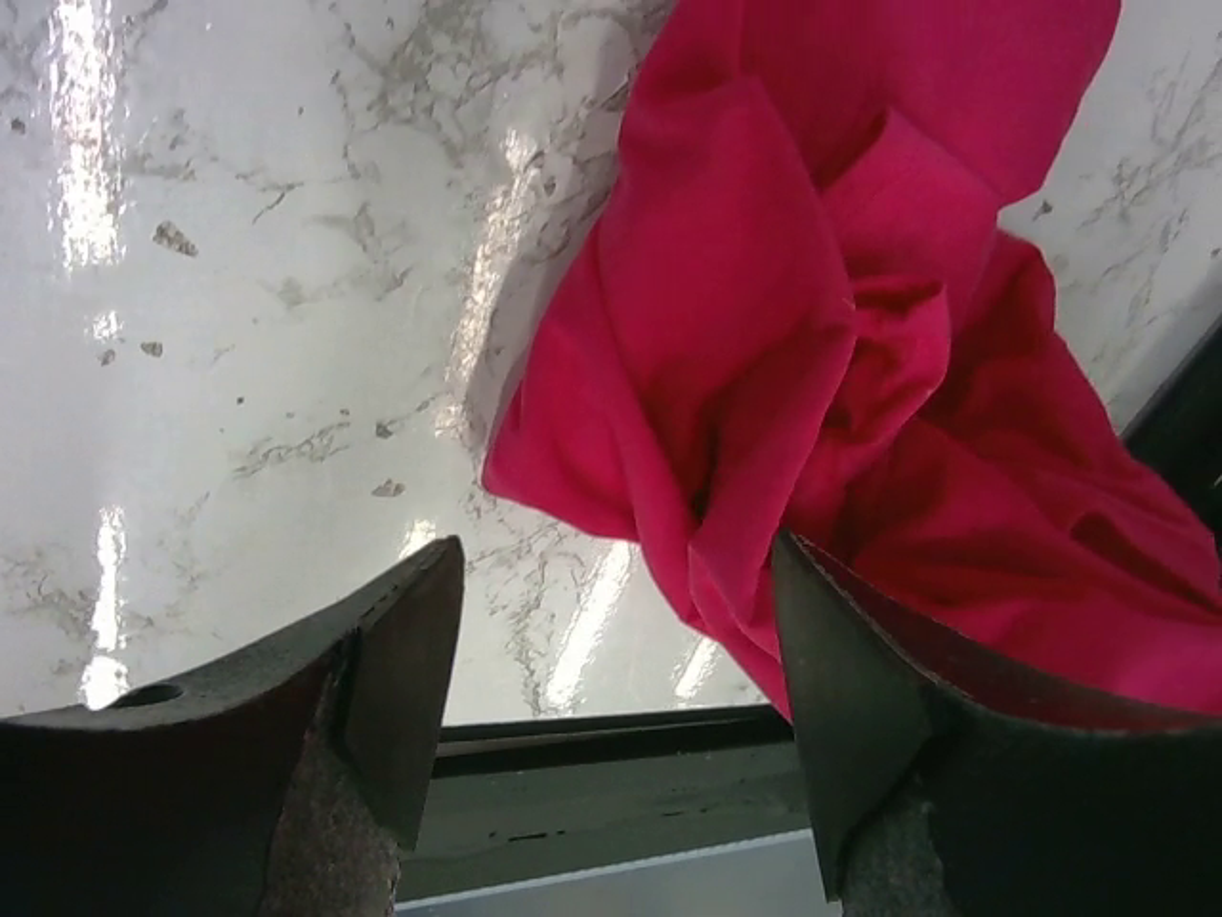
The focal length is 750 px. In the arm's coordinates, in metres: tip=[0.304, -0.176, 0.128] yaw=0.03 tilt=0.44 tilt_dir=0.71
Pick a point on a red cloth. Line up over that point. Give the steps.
Red cloth: at (795, 333)
Spot straight below the gripper: (489, 318)
Gap right in the image ≈ 0.071 m
Gap up in the image ≈ 0.013 m
Image right, in the arm's axes = (cos(yaw), sin(yaw)) = (cos(0.03), sin(0.03)) = (1.000, 0.030)
Image up, in the arm's axes = (-sin(yaw), cos(yaw)) = (-0.030, 1.000)
Move = gap right × image right + gap up × image up = 0.071 × (1.000, 0.030) + 0.013 × (-0.030, 1.000) = (0.071, 0.015) m
Target = tip + move = (0.304, -0.176) + (0.071, 0.015) = (0.375, -0.161) m
Distance to move = √(0.071² + 0.015²) = 0.073 m
Lined up before the move (within 0.02 m)? 0.073 ≥ 0.02, so no
